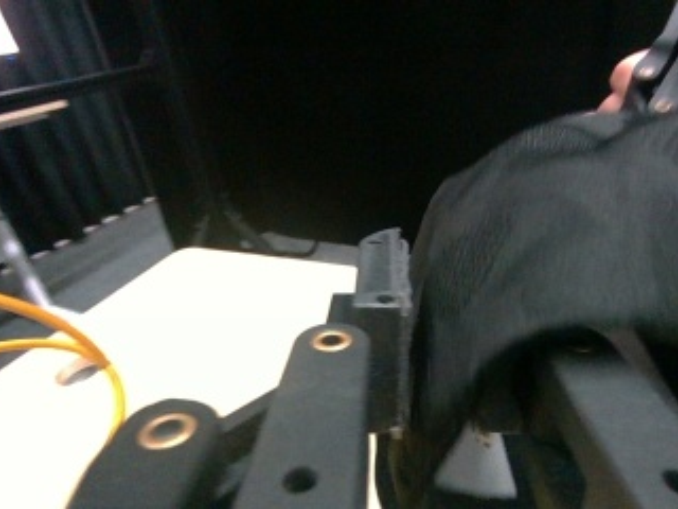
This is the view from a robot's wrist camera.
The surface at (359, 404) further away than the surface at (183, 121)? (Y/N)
N
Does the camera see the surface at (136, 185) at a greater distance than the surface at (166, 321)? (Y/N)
Y
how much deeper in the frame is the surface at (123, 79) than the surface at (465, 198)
It's 121.6 cm farther away.
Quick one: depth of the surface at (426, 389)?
Estimated at 8.4 cm.
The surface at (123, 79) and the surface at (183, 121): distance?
About 18.2 cm apart.
